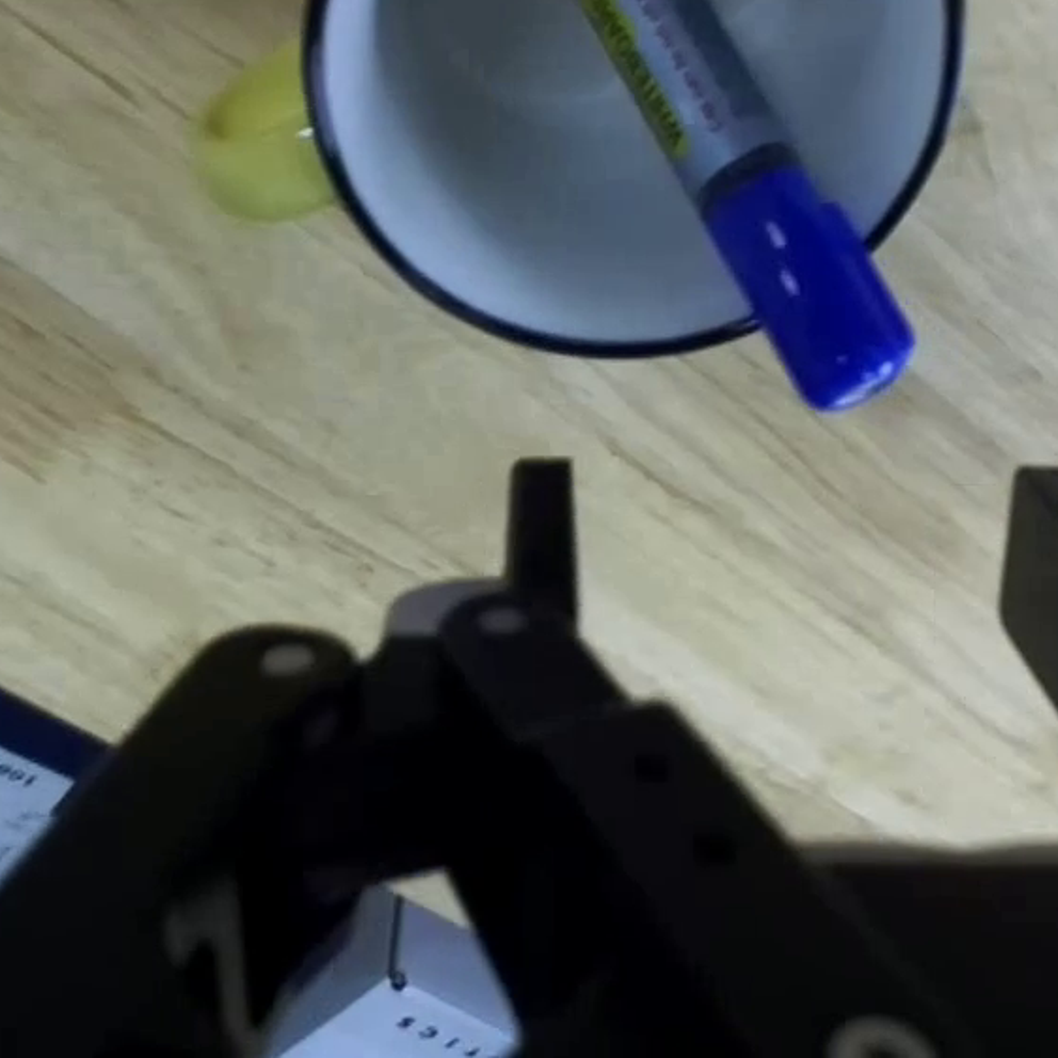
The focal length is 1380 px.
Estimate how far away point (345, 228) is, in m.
0.31
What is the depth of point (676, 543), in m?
0.36
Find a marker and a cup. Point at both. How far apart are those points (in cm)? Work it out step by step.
Marker: pixel (791, 245), depth ≈ 19.5 cm
Cup: pixel (439, 113), depth ≈ 25.1 cm
Offset across the image ≈ 6.2 cm
Depth offset = 25.1 - 19.5 = 5.6 cm
Total distance = √(offset across the image² + depth offset²) = √(6.2² + 5.6²) = 8.4 cm
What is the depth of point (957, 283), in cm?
32.1
